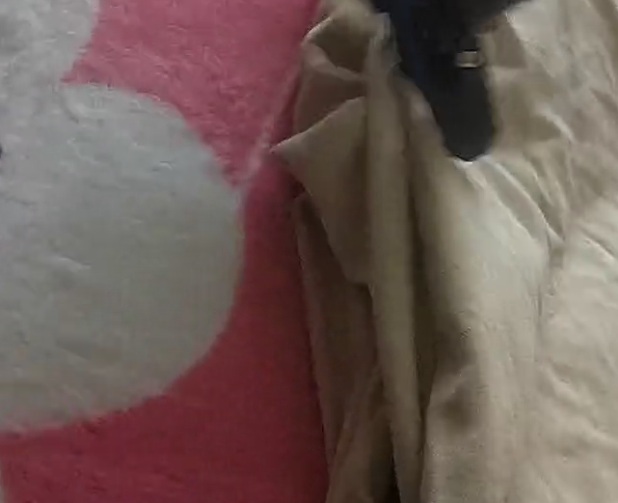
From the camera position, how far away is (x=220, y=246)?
0.191 m

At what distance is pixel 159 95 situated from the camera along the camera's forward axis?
217 mm

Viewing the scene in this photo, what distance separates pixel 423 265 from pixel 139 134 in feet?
0.318

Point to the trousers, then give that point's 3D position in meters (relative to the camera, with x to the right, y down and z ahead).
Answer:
(607, 294), at (0.093, 0.012, 0.211)

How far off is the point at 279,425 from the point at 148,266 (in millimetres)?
52

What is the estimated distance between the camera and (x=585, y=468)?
0.164m

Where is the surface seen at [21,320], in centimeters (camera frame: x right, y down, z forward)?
(-6.7, 1.4, 15.7)

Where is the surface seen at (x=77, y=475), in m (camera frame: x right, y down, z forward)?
(-0.050, 0.044, 0.139)

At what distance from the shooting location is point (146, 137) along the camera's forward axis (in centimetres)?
20.5

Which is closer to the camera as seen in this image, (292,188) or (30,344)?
(30,344)

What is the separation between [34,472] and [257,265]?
3.20 inches

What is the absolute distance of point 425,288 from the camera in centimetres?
15.3

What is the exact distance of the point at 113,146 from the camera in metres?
0.198

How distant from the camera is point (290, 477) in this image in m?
0.157

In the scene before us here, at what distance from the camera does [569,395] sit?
17.8cm

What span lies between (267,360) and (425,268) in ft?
0.154

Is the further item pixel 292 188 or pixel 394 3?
pixel 292 188
